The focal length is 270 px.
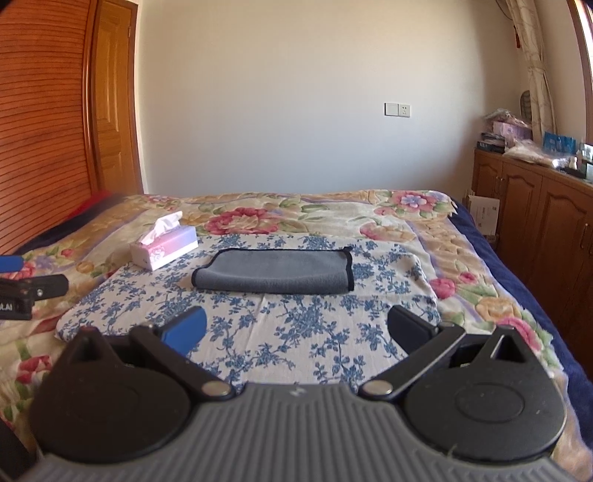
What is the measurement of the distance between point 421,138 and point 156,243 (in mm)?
1670

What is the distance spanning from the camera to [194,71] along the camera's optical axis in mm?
1573

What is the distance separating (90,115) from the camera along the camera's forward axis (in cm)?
81.8

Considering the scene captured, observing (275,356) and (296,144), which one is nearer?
(275,356)

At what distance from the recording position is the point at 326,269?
1.750 ft

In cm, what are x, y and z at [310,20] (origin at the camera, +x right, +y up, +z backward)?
(8.1, 144.5, -135.5)

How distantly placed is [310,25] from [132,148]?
61.66 inches

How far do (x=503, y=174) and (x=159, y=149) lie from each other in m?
2.354

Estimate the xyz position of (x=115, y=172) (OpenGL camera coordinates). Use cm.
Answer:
(-131.1, 50.5, -159.9)

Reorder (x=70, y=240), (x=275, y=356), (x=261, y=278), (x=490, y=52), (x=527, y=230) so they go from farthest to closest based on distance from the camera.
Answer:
(x=490, y=52)
(x=527, y=230)
(x=70, y=240)
(x=261, y=278)
(x=275, y=356)

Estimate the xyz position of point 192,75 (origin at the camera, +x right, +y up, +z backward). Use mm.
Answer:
(-750, 1191, -1585)

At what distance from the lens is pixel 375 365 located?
31.0 centimetres

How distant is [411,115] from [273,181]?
1.039m

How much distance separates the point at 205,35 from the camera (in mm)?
1446

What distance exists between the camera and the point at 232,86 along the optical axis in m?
1.605

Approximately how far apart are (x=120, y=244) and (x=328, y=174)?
1377mm

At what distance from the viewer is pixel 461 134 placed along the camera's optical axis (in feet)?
4.959

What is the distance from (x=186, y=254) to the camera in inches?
24.88

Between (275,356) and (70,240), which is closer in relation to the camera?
(275,356)

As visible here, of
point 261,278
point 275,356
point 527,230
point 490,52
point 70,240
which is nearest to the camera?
point 275,356

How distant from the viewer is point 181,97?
5.447 ft

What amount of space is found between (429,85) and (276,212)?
4.538 feet

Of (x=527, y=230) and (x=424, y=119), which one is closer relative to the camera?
(x=527, y=230)
